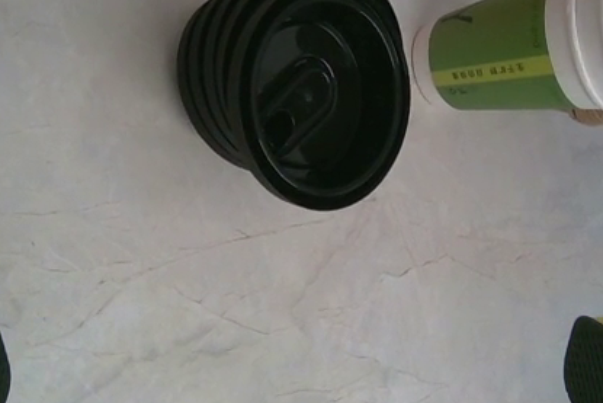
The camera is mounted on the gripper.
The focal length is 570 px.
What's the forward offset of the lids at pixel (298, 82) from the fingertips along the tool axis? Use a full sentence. The remaining forward travel before the fingers are even with the lids at pixel (298, 82) is 15.1 centimetres.
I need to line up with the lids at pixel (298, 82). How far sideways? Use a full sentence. The arm's lateral step to align the jaws with the lids at pixel (298, 82) is 0.7 centimetres right.
